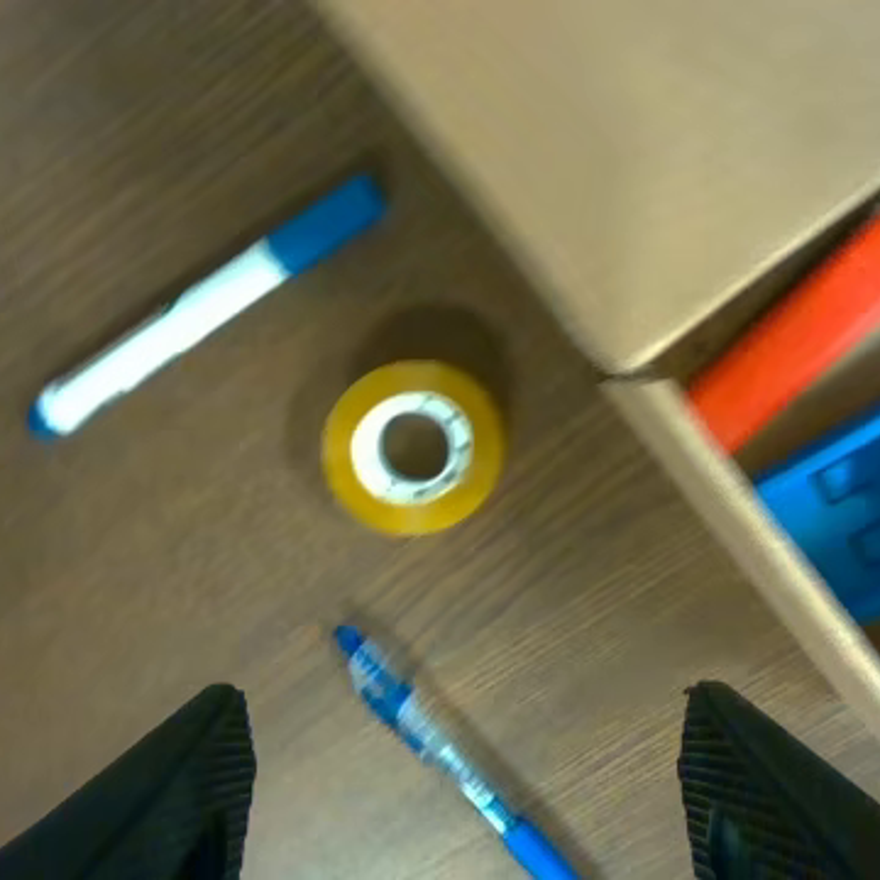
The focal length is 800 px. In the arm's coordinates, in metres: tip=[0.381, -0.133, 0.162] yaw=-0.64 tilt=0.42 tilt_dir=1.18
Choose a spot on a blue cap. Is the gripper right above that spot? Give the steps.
Blue cap: at (353, 206)
Spot straight below the gripper: (528, 515)
Gap right in the image: about -0.055 m
Gap up in the image: about 0.100 m
Image right, in the arm's axes = (cos(yaw), sin(yaw)) = (cos(-0.64), sin(-0.64)) = (0.802, -0.597)
Image up, in the arm's axes = (-sin(yaw), cos(yaw)) = (0.597, 0.802)
Move = gap right * image right + gap up * image up = -0.055 * (0.802, -0.597) + 0.100 * (0.597, 0.802) = (0.016, 0.113) m
Target = tip + move = (0.381, -0.133) + (0.016, 0.113) = (0.397, -0.020) m
Length of the move = sqrt(0.016^2 + 0.113^2) = 0.114 m
Lined up (within 0.02 m)? 0.114 >= 0.02, so no
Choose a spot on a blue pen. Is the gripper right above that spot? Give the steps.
Blue pen: at (385, 688)
Spot straight below the gripper: (528, 515)
Gap right in the image: about -0.047 m
Gap up in the image: about -0.057 m
Image right, in the arm's axes = (cos(yaw), sin(yaw)) = (cos(-0.64), sin(-0.64)) = (0.802, -0.597)
Image up, in the arm's axes = (-sin(yaw), cos(yaw)) = (0.597, 0.802)
Move = gap right * image right + gap up * image up = -0.047 * (0.802, -0.597) + (-0.057) * (0.597, 0.802) = (-0.072, -0.018) m
Target = tip + move = (0.381, -0.133) + (-0.072, -0.018) = (0.309, -0.151) m
Length of the move = sqrt((-0.072)^2 + (-0.018)^2) = 0.074 m
Lined up (within 0.02 m)? 0.074 >= 0.02, so no
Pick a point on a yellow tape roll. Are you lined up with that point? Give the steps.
Yellow tape roll: at (411, 431)
Spot straight below the gripper: (528, 515)
Gap right in the image: about -0.039 m
Gap up in the image: about 0.029 m
Image right, in the arm's axes = (cos(yaw), sin(yaw)) = (cos(-0.64), sin(-0.64)) = (0.802, -0.597)
Image up, in the arm's axes = (-sin(yaw), cos(yaw)) = (0.597, 0.802)
Move = gap right * image right + gap up * image up = -0.039 * (0.802, -0.597) + 0.029 * (0.597, 0.802) = (-0.014, 0.047) m
Target = tip + move = (0.381, -0.133) + (-0.014, 0.047) = (0.367, -0.086) m
Length of the move = sqrt((-0.014)^2 + 0.047^2) = 0.049 m
Lined up (within 0.02 m)? 0.049 >= 0.02, so no
